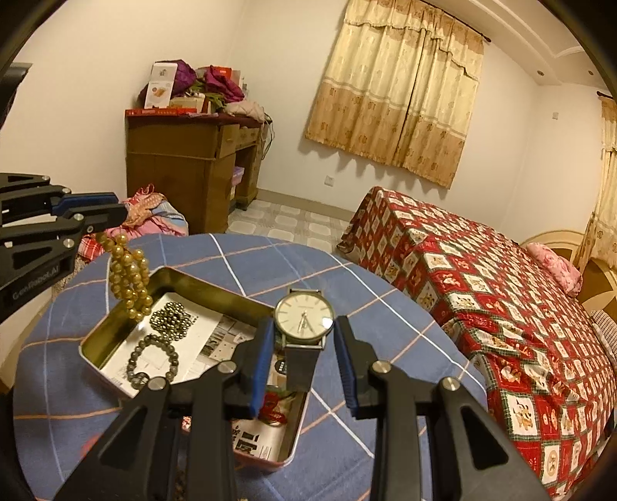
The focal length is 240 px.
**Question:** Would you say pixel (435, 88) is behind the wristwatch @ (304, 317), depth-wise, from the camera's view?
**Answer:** yep

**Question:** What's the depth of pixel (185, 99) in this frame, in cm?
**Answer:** About 93.6 cm.

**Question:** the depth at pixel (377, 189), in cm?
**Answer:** About 128.2 cm.

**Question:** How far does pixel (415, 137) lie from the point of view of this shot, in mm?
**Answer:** I'd estimate 1749 mm.

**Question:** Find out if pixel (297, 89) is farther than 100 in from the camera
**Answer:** nope

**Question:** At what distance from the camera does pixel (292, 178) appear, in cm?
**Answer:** Estimated at 221.2 cm.

